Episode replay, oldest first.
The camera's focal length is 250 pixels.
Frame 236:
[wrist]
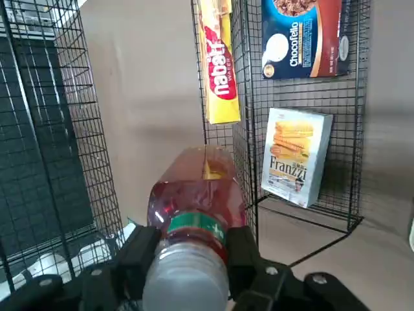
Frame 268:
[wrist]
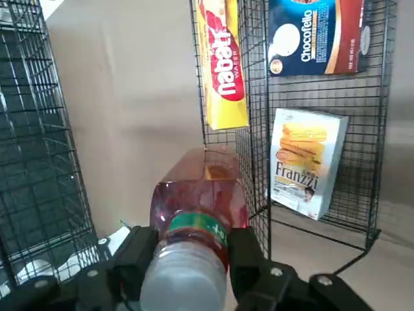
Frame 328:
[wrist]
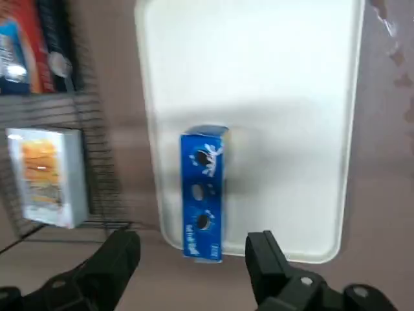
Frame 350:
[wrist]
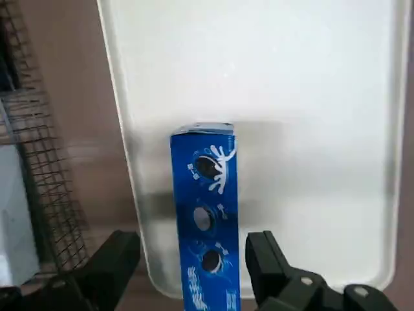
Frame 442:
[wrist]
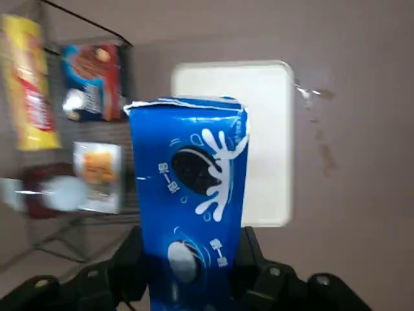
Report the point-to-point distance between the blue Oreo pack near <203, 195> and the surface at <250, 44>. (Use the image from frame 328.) Roughly 20.0 cm.
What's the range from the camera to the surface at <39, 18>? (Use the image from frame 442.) Roughly 56.3 cm.
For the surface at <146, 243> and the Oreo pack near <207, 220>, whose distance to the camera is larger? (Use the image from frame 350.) The surface at <146, 243>.
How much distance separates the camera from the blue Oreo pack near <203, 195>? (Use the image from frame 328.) Roughly 31.9 cm.
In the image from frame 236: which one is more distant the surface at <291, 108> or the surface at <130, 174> The surface at <130, 174>.
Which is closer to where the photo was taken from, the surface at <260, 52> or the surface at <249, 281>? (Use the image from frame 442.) The surface at <249, 281>.
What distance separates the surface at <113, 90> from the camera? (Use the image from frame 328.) Roughly 38.7 cm.
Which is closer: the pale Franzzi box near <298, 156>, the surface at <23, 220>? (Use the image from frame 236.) The pale Franzzi box near <298, 156>.
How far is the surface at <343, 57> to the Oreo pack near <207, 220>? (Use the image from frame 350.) Roughly 19.0 cm.
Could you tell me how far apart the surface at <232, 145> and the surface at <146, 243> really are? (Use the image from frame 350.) Roughly 17.7 cm.
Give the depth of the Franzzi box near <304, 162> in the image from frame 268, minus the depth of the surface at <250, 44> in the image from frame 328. 5.4 cm.
